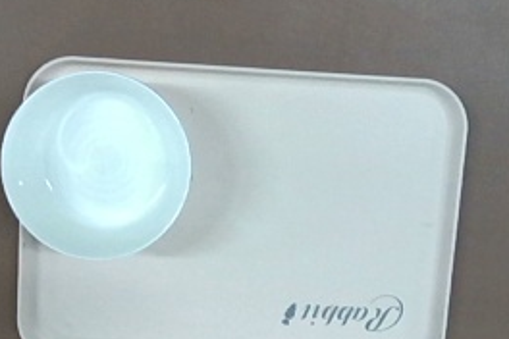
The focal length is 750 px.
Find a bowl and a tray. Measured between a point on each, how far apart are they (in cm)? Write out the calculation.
Bowl: pixel (97, 166), depth ≈ 50.7 cm
Tray: pixel (338, 239), depth ≈ 53.2 cm
Gap in the image plane ≈ 17.5 cm
Depth gap = 53.2 - 50.7 = 2.5 cm
Straight-line distance = √(gap in the image plane² + depth gap²) = √(17.5² + 2.5²) = 17.7 cm
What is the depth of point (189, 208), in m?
0.528
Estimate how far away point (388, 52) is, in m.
0.517
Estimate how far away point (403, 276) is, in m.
0.537
